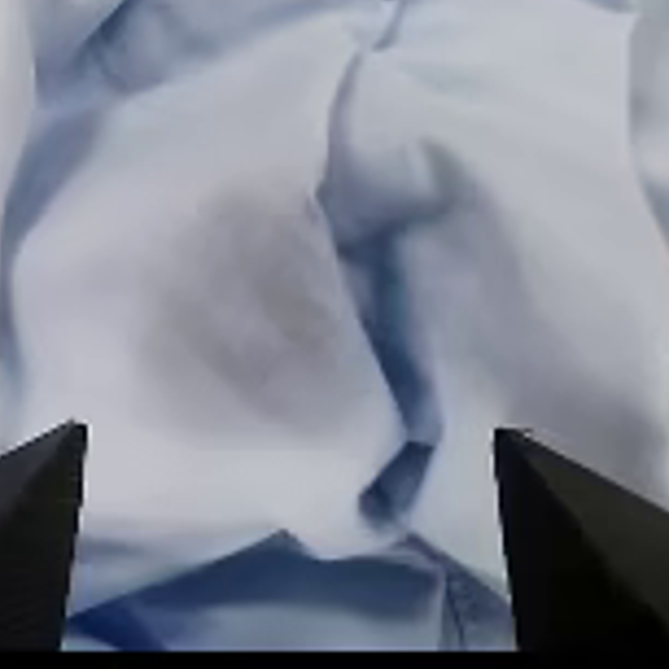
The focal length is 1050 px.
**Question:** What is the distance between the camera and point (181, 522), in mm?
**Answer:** Maybe 252mm.

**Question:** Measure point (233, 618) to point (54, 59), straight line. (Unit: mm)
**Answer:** It's about 148mm.

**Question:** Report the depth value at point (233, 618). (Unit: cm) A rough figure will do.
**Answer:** Roughly 26cm.

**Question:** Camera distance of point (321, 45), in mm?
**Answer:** Close to 262mm.

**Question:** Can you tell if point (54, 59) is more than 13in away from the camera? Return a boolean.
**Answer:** False

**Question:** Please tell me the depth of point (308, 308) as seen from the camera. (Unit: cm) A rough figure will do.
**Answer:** I'd estimate 26cm.

